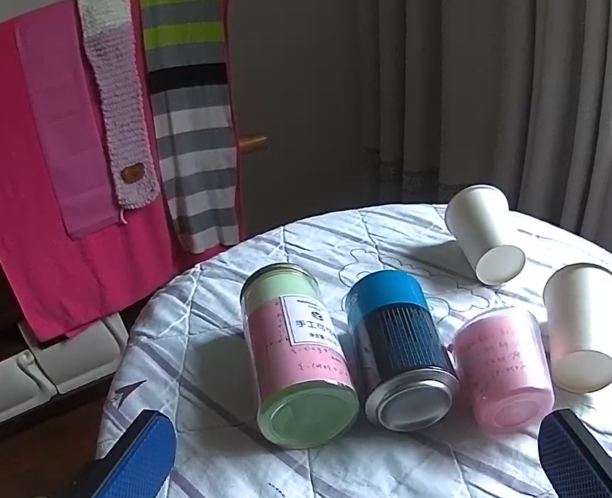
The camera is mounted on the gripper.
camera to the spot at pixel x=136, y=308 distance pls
1.21m
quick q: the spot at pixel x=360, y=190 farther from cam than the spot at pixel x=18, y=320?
yes
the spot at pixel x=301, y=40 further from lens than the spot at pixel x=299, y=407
yes
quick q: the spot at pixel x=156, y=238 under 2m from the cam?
yes
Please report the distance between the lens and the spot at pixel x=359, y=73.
1.48m
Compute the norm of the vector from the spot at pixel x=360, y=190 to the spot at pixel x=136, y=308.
0.93m
